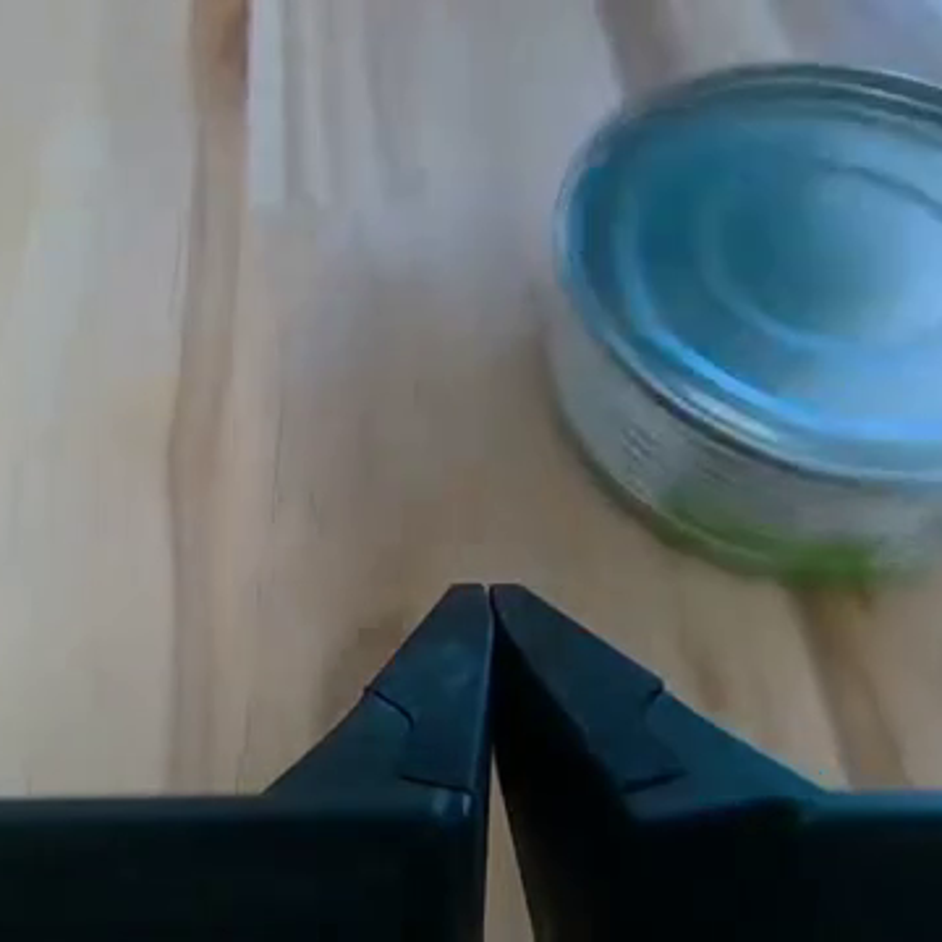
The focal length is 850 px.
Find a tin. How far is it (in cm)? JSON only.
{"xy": [862, 349], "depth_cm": 12.1}
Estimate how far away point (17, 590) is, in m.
0.14
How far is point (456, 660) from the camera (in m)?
0.08
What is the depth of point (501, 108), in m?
0.20
